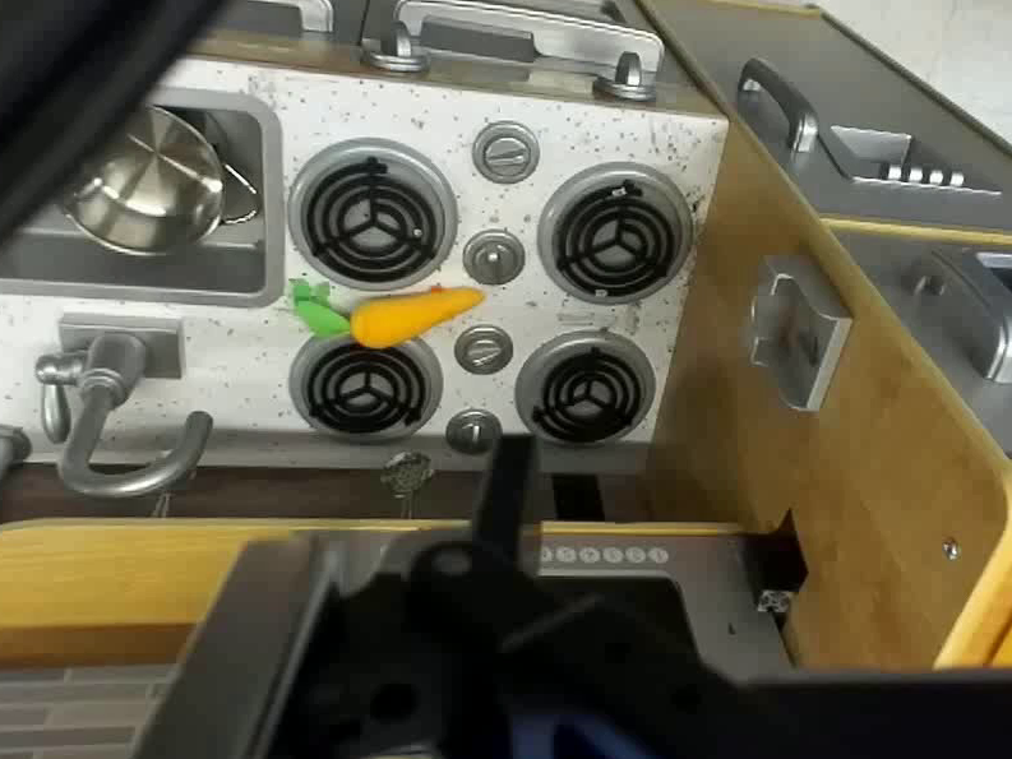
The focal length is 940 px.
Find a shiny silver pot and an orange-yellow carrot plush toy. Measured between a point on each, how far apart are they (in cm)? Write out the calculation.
Shiny silver pot: pixel (148, 185), depth ≈ 73.6 cm
Orange-yellow carrot plush toy: pixel (415, 315), depth ≈ 79.7 cm
Gap in the image plane ≈ 21.9 cm
Depth gap = 79.7 − 73.6 = 6.1 cm
Total distance = √(gap in the image plane² + depth gap²) = √(21.9² + 6.1²) = 22.7 cm
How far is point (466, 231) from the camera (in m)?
0.782
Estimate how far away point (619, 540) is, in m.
0.625
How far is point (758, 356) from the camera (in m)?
0.598
